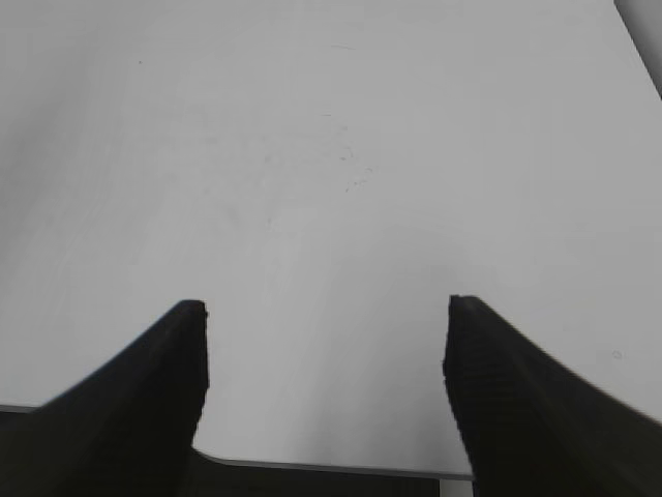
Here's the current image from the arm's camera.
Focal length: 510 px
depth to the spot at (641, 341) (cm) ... 35.9
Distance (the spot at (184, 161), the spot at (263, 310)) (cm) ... 17.5
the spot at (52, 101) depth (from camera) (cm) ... 51.5
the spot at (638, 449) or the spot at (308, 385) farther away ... spot at (308, 385)
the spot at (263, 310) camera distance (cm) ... 37.4
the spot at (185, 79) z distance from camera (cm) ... 53.5
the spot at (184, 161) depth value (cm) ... 46.6
